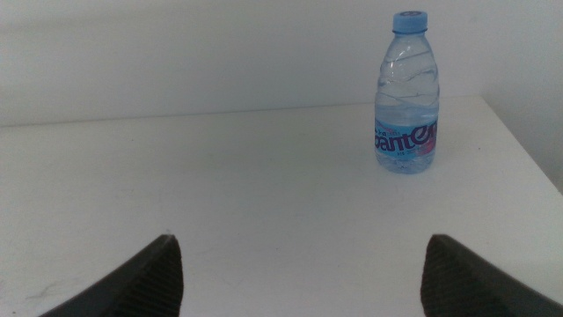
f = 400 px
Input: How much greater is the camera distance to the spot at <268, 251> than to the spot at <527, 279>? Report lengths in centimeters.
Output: 5.8 cm
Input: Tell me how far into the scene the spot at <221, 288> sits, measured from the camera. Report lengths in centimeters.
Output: 33.1 cm
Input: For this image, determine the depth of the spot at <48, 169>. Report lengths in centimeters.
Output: 52.7 cm
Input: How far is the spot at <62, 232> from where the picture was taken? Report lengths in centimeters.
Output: 41.4 cm
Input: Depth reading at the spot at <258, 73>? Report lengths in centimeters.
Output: 61.8 cm
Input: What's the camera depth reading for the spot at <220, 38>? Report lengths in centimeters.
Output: 59.2 cm
